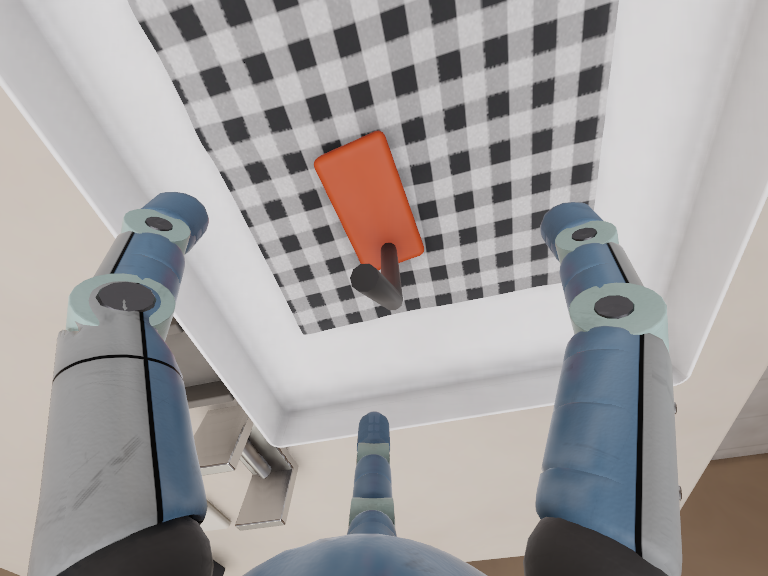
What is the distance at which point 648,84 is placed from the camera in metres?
0.189

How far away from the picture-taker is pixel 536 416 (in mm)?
368

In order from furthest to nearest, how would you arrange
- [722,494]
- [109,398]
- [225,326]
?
[722,494] → [225,326] → [109,398]

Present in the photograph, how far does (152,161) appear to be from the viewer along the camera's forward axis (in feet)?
0.681

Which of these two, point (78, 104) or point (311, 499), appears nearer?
point (78, 104)

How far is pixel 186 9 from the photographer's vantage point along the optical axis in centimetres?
16.2

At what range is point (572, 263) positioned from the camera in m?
0.086

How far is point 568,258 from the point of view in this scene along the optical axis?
8.9cm

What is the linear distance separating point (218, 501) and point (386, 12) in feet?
2.064

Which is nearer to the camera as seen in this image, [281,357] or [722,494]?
[281,357]

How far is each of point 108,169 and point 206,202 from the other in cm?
5.5

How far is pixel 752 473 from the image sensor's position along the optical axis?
1.666m

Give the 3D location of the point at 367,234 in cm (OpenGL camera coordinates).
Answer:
(-1.2, 3.8, -21.4)

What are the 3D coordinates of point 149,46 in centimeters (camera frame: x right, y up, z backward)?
(-13.8, 14.2, -17.5)

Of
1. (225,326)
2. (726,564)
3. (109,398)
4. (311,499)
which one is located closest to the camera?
(109,398)

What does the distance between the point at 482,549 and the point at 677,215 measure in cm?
66.5

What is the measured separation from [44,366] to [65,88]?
29.5cm

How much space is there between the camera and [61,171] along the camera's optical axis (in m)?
0.214

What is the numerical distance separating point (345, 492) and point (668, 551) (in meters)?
0.513

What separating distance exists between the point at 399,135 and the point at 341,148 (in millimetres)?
41

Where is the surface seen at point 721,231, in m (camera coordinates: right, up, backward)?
(0.236, 0.040, -0.208)

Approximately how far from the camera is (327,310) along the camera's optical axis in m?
0.271

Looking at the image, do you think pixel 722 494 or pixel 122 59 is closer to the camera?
pixel 122 59
